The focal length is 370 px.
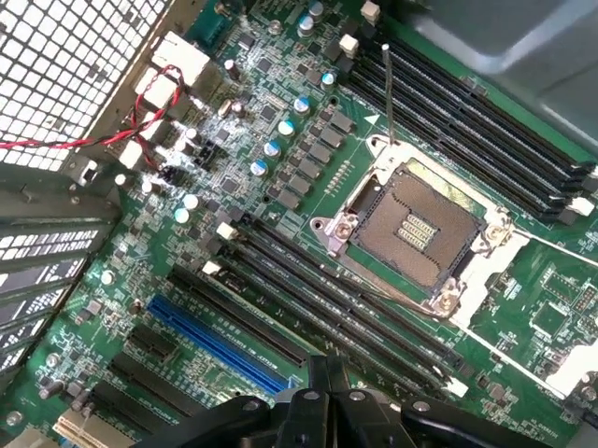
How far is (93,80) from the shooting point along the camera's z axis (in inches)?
6.15

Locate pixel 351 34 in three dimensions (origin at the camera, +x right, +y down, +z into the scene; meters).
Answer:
(0.029, -0.106, 0.198)

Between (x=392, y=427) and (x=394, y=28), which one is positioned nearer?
(x=392, y=427)

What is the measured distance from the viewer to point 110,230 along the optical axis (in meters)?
0.21

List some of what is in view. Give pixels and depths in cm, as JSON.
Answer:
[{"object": "empty CPU socket", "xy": [416, 229], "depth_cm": 20.8}]

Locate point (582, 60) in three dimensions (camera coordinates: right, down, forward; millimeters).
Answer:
(121, -72, 155)

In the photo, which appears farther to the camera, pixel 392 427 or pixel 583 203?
pixel 583 203

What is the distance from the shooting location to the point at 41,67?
129 millimetres

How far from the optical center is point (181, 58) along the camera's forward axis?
0.18 m

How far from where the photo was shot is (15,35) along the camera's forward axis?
0.11 meters

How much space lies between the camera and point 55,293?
201mm

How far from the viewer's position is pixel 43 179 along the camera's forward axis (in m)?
0.16

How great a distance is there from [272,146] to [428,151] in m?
0.09

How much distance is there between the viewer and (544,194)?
0.20 m

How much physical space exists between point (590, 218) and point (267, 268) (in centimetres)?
18.5

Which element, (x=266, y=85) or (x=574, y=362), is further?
(x=266, y=85)

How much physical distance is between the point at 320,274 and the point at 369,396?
101 millimetres

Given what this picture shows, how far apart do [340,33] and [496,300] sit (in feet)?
0.57
